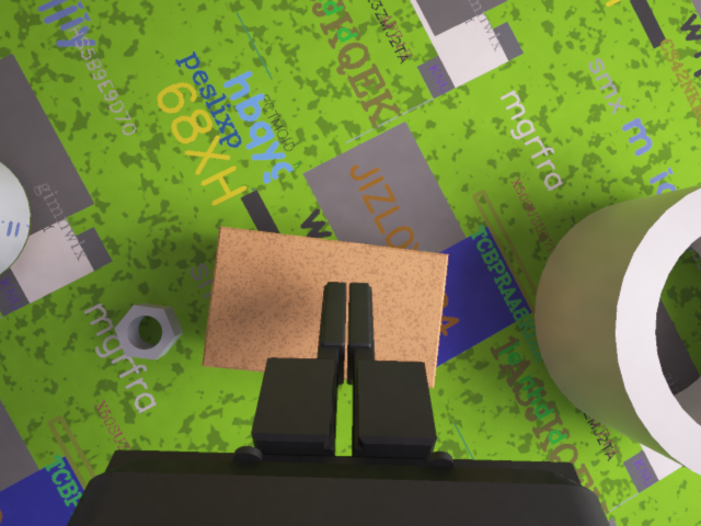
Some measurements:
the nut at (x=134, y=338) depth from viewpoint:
15.9 cm
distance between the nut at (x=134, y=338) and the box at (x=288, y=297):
6.9 cm
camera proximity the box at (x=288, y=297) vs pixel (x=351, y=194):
The box at (x=288, y=297)
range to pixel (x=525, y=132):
18.1 cm
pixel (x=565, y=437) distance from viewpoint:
18.1 cm
